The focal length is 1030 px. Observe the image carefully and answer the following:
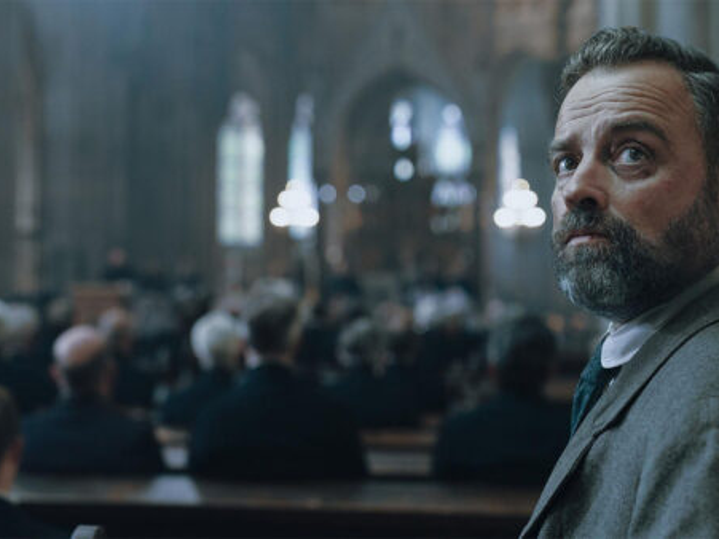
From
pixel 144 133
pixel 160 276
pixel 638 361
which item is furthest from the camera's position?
pixel 144 133

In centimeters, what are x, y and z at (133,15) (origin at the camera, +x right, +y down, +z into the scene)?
(-452, -507, 2051)

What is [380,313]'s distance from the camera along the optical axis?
12048mm

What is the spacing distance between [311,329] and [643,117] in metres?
9.77

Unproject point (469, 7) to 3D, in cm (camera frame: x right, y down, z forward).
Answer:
(281, -671, 2632)

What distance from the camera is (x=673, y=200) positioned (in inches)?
64.2

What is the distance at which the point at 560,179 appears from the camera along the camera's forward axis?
1.82 metres

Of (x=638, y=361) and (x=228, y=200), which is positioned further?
(x=228, y=200)

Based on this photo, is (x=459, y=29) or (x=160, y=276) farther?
(x=459, y=29)

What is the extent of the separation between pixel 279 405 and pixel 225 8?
21261mm

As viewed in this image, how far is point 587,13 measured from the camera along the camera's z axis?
21.5 metres

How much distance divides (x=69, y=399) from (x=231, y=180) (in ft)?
92.1

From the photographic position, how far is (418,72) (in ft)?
87.9

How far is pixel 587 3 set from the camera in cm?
2142

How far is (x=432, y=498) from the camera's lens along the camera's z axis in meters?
3.82

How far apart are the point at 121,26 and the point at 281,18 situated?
313 inches

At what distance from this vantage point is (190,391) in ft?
20.5

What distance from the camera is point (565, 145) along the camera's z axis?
1.77 m

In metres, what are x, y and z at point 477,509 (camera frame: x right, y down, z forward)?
(0.41, 0.84, 3.59)

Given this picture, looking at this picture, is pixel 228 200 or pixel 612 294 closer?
pixel 612 294

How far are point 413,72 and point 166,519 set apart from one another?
2398cm

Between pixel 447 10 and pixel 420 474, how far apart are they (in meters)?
23.3

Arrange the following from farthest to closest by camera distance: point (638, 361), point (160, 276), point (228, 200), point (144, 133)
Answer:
point (228, 200)
point (144, 133)
point (160, 276)
point (638, 361)
